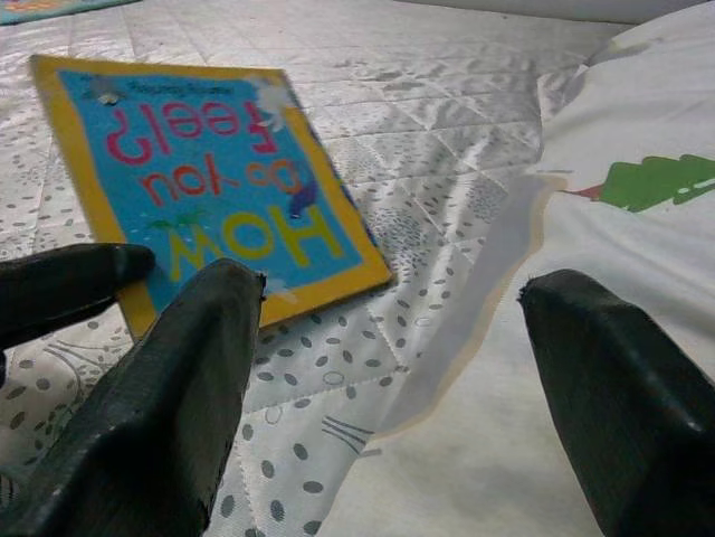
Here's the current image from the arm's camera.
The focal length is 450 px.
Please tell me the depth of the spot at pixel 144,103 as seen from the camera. It's about 11.2 in away.
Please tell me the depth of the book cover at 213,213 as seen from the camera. It's about 10.9 in away.
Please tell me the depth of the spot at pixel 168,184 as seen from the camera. It's about 10.6 in away.
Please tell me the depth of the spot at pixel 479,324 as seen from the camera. It's about 6.6 in away.
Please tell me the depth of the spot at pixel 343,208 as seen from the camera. It's about 13.1 in away.
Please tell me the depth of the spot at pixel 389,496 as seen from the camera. It's about 5.8 in away.
